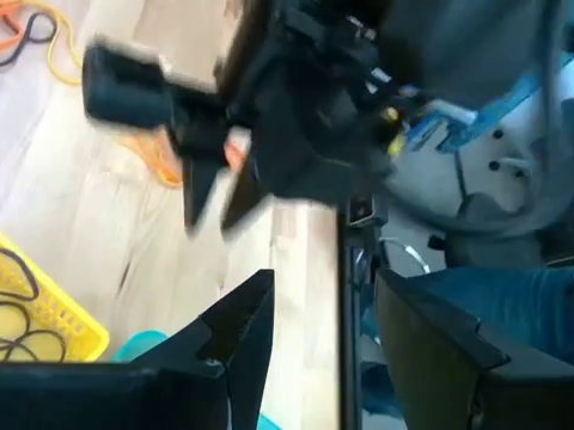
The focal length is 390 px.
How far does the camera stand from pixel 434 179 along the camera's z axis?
2.094 metres

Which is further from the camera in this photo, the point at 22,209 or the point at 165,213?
the point at 165,213

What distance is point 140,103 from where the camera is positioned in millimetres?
165

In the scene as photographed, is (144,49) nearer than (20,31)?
No

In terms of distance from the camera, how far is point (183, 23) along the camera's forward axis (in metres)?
0.461

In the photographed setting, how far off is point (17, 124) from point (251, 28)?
24.6 centimetres

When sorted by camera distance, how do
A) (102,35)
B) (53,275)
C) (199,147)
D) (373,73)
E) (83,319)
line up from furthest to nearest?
(102,35) > (53,275) > (83,319) > (199,147) > (373,73)

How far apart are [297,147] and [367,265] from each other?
1.057ft

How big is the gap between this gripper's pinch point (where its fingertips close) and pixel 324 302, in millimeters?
332

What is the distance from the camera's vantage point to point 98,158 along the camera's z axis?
0.341 m

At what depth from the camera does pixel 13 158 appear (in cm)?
30.2

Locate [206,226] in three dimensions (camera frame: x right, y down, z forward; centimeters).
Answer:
(-8.0, 1.1, 38.0)

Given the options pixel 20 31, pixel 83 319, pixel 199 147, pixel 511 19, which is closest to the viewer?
pixel 511 19

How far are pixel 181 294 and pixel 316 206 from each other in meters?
0.205

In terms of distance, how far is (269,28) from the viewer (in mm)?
171

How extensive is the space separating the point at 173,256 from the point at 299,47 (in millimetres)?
234

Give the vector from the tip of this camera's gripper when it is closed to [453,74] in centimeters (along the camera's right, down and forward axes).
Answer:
(4.8, -6.7, 2.0)

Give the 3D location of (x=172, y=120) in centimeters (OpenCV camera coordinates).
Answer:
(-5.4, -4.5, 18.2)

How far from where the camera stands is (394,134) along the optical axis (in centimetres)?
18.0

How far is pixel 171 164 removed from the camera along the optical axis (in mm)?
382

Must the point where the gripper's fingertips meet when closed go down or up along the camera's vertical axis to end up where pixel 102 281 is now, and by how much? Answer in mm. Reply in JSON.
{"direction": "down", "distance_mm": 33}

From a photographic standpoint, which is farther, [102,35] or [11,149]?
[102,35]

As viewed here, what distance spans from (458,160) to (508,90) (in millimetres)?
2419

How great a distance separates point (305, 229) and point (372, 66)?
29.2 centimetres

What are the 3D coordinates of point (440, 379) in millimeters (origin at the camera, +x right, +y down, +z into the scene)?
(26, 27, 65)

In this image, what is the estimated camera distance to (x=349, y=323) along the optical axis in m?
0.433

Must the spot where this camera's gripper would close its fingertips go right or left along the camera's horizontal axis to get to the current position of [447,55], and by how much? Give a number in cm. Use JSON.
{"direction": "right", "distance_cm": 4.4}
